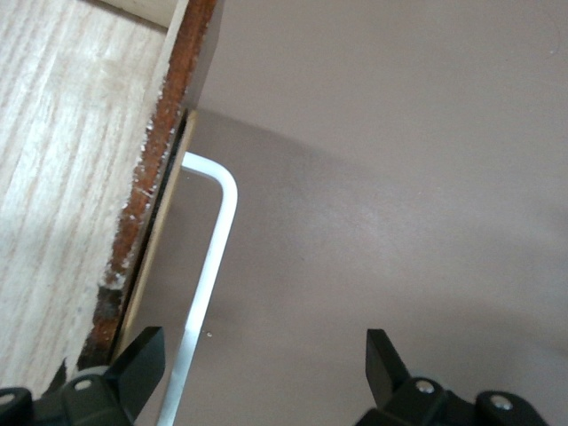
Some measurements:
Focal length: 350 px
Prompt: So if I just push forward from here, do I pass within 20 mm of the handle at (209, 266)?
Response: no

